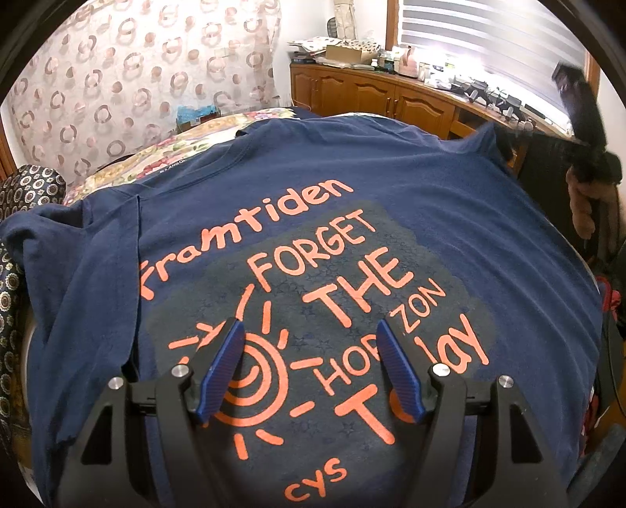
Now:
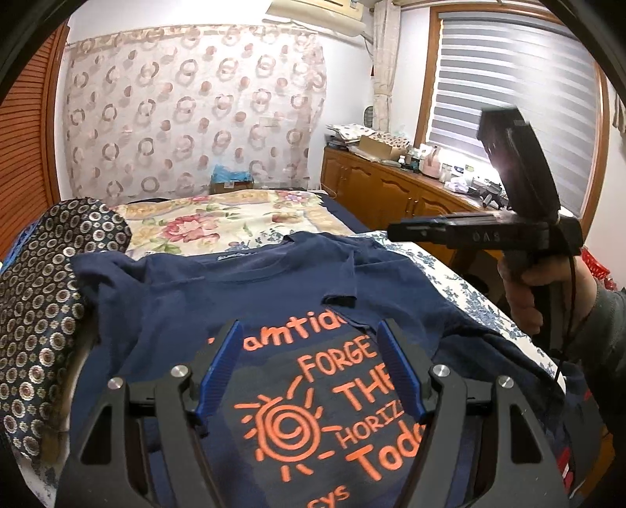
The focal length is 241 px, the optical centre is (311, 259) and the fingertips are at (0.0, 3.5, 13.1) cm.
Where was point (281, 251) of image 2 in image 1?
[230, 143]
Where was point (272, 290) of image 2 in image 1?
[219, 186]
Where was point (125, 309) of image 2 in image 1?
[54, 259]
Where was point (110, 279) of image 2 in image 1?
[31, 231]
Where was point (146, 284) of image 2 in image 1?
[84, 228]
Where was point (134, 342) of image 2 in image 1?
[64, 293]
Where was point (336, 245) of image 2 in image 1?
[298, 123]
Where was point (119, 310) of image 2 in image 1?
[45, 263]
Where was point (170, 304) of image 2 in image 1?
[104, 237]
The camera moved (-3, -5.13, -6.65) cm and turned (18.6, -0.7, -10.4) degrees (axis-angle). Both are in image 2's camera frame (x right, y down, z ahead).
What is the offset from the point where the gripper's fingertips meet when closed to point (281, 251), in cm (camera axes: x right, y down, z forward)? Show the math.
Same point in image 1: (230, 143)
Lens distortion: too large to triangulate
Depth by eye ≈ 34.1 cm
Right of the camera = (x - centre x) * depth / focal length = (281 - 311) * 34.1 / 241 = -4.2 cm
Down from the camera = (y - centre y) * depth / focal length = (251 - 259) * 34.1 / 241 = -1.1 cm
From the fingertips = (right, down, depth) - fingertips = (-4.2, -1.1, 34.1) - (0.0, 3.5, 13.1) = (-4.2, -4.6, 21.0) cm
Between the fingers? no
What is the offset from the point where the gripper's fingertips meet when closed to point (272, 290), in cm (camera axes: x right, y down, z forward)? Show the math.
Same point in image 1: (219, 186)
Lens distortion: too large to triangulate
Depth by eye ≈ 28.9 cm
Right of the camera = (x - centre x) * depth / focal length = (272 - 311) * 28.9 / 241 = -4.7 cm
Down from the camera = (y - centre y) * depth / focal length = (290 - 259) * 28.9 / 241 = 3.7 cm
From the fingertips = (right, down, depth) - fingertips = (-4.7, 3.7, 28.9) - (0.0, 3.5, 13.1) = (-4.7, 0.2, 15.8) cm
Between the fingers? no
